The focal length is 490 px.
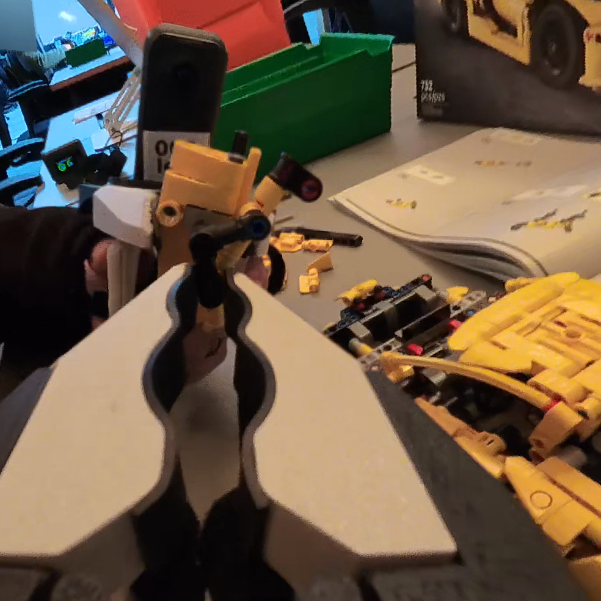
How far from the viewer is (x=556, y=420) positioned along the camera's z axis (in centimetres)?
17.8

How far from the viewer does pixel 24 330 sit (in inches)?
14.40

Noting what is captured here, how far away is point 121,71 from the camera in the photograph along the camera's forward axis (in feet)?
9.06

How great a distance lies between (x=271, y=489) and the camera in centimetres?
7.1

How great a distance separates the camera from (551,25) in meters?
0.49

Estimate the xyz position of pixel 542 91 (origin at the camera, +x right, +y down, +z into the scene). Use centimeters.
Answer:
(21.4, -19.1, 51.8)

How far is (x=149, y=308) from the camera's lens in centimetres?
10.9

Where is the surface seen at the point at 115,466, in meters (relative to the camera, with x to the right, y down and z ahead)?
(-0.029, 0.026, 0.070)

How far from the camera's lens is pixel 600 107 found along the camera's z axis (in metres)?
0.48

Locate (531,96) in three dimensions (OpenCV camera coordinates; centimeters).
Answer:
(20.8, -19.0, 52.7)

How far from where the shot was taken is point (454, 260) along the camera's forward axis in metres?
0.37

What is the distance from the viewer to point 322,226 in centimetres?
48.2
